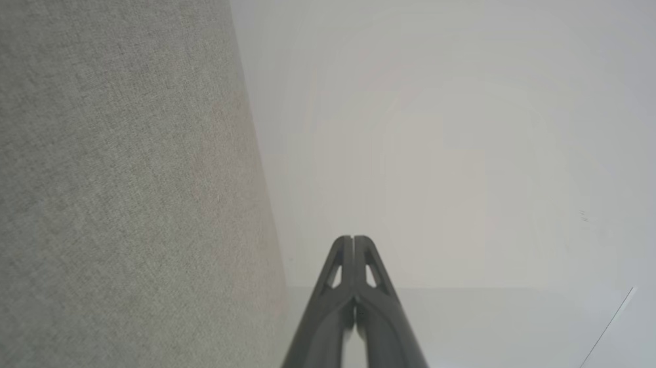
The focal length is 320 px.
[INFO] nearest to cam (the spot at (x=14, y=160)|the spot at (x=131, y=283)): the spot at (x=14, y=160)
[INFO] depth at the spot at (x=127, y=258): 18.4 centimeters
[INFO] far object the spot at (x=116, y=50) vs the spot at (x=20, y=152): the spot at (x=116, y=50)
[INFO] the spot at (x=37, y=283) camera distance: 13.8 centimeters
